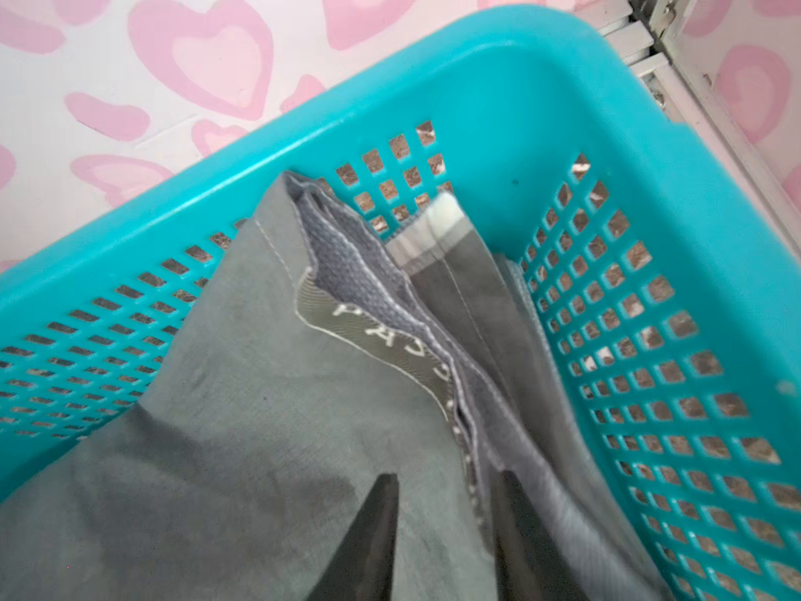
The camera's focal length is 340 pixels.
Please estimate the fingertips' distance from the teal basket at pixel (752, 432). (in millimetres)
Close to 79 mm.
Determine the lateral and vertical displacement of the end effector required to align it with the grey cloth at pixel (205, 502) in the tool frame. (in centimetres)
Shift 11.1 cm left and 6.1 cm down.
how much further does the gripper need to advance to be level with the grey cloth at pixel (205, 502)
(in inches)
Looks like 1.5 in.
